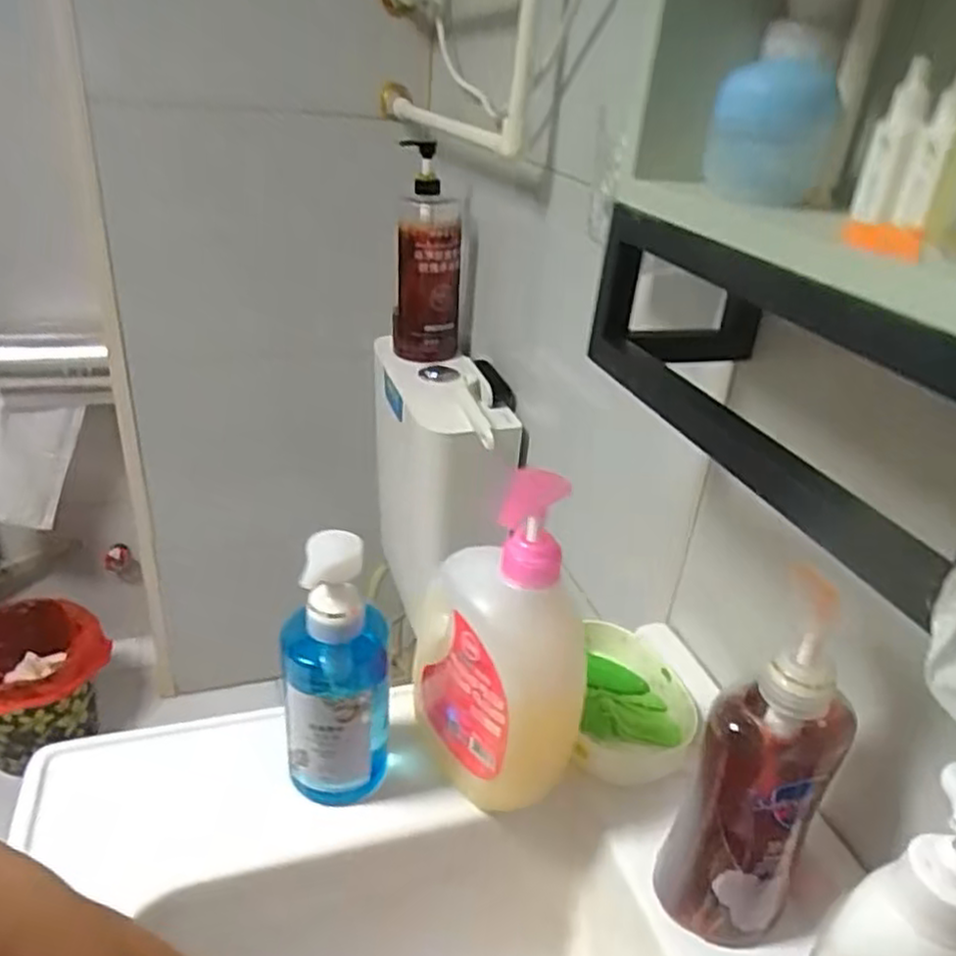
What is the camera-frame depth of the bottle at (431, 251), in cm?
110.8
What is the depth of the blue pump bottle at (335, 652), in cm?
48.6
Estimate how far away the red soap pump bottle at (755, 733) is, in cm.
42.0
